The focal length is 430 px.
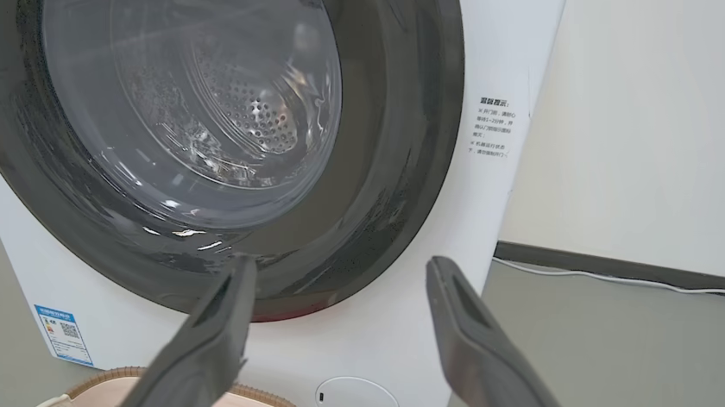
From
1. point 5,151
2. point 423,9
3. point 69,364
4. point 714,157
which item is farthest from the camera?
point 714,157

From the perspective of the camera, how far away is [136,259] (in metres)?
0.47

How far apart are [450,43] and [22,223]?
22.80 inches

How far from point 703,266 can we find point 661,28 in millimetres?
589

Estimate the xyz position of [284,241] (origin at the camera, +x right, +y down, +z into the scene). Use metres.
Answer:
(-0.080, 0.039, 0.421)

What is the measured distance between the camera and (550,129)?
96.2 cm

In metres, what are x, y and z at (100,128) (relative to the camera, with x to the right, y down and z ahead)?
(-0.292, -0.085, 0.456)

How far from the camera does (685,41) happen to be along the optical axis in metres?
0.84

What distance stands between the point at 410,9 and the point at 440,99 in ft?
0.21

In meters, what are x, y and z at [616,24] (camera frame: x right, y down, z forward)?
(0.481, -0.339, 0.846)

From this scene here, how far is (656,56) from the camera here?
0.86 metres

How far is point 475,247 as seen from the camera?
0.42 m

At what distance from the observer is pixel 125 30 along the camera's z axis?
0.42 meters

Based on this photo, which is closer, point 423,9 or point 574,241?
point 423,9

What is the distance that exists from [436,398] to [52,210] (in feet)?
1.69

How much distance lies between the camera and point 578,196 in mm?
1021

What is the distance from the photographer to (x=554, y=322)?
904mm

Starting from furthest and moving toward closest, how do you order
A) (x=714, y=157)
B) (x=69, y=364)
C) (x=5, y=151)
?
(x=714, y=157) → (x=69, y=364) → (x=5, y=151)

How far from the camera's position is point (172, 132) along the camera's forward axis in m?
0.46

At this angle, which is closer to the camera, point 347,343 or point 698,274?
point 347,343

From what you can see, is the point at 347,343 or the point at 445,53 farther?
the point at 347,343

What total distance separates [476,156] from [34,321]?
860 millimetres

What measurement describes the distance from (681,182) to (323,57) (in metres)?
0.95
